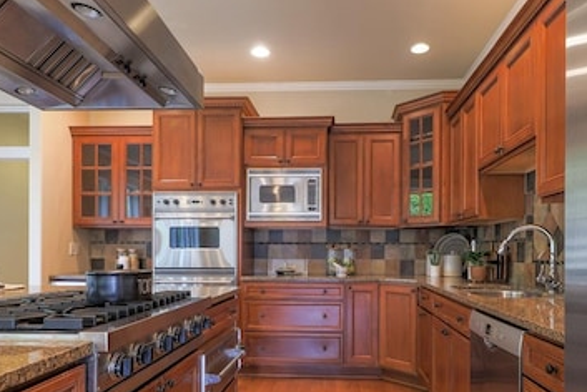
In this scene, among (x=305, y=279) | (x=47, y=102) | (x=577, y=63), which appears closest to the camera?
(x=577, y=63)

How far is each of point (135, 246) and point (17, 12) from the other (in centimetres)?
367

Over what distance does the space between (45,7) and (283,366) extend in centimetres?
316

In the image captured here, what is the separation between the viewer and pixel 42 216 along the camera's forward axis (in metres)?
4.24

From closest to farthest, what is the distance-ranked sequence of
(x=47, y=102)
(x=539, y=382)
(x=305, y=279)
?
(x=539, y=382)
(x=47, y=102)
(x=305, y=279)

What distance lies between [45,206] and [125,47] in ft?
10.6

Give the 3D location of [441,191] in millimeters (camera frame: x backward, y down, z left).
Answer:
(-3888, -18, -1243)

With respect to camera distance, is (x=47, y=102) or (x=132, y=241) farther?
(x=132, y=241)

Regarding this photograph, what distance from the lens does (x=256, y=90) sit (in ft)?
16.0

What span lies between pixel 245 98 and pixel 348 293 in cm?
191

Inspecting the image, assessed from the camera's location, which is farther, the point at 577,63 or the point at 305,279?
the point at 305,279

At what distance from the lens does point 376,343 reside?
3.74 meters

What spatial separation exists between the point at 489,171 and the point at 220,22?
7.31 ft

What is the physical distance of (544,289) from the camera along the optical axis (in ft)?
8.63

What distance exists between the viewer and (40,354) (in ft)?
3.06

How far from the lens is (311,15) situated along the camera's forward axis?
351 centimetres

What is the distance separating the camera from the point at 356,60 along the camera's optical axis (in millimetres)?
4246

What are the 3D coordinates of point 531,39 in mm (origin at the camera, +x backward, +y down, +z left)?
(-2298, -732, -1137)

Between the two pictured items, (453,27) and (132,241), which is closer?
(453,27)

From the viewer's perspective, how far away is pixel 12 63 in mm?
1637

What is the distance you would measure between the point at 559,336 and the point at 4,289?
2.44 meters

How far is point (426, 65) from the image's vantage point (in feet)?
14.2

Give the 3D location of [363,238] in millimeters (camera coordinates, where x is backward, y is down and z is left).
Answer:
(-4557, 435, -696)
